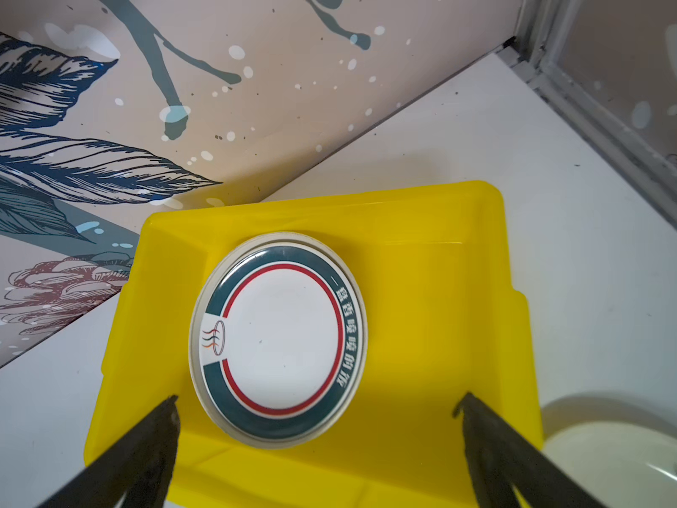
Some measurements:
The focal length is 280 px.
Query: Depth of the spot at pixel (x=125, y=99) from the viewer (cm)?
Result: 25.4 centimeters
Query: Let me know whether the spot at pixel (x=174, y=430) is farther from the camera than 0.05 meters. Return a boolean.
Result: True
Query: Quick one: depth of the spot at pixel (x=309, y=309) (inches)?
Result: 11.8 inches
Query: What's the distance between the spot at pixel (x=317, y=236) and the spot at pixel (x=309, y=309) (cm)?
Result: 7.4 centimeters
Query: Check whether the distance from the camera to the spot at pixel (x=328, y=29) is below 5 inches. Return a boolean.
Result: False
